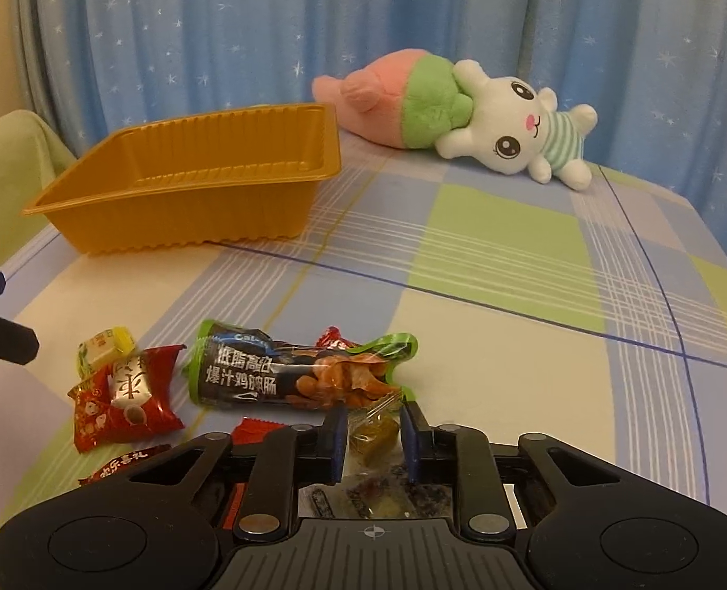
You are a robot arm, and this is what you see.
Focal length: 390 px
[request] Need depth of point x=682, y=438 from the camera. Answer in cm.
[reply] 17.2
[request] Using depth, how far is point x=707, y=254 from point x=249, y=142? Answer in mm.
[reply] 562
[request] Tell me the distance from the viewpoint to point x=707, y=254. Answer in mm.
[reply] 337
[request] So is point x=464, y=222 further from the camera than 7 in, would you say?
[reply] yes
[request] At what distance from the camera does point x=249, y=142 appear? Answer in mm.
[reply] 412
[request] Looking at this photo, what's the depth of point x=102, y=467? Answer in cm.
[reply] 14.8
